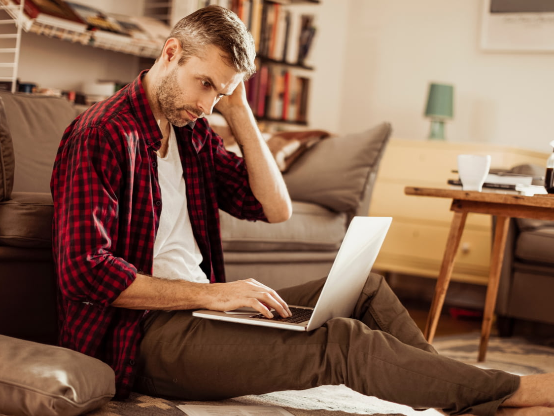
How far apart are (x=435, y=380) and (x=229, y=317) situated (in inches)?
15.0

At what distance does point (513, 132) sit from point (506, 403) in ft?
10.1

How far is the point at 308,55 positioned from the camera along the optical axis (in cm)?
412

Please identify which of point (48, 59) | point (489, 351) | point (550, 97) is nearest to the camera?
point (489, 351)

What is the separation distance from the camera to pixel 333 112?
4.66m

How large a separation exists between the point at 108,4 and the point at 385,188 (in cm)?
169

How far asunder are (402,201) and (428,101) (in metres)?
0.64

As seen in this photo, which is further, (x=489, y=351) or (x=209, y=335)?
(x=489, y=351)

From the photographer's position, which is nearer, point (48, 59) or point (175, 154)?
point (175, 154)

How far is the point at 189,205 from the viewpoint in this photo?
160cm

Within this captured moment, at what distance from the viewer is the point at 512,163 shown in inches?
139

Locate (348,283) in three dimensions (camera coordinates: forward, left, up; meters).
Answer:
(1.38, -0.14, -0.15)

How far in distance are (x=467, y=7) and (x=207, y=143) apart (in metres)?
3.01

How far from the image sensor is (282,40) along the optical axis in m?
3.91

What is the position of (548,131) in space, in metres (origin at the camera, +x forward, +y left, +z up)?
(3.95, -1.52, 0.43)

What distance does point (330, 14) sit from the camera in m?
4.51

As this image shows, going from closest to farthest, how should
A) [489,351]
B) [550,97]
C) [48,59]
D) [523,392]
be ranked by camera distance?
[523,392] → [489,351] → [48,59] → [550,97]

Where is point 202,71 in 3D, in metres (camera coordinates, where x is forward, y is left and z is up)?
(1.40, 0.15, 0.27)

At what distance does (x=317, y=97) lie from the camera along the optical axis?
4.49m

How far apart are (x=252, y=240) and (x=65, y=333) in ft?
3.75

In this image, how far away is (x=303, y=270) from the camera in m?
2.73

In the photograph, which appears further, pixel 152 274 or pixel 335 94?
pixel 335 94

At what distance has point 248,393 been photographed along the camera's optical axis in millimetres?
1376
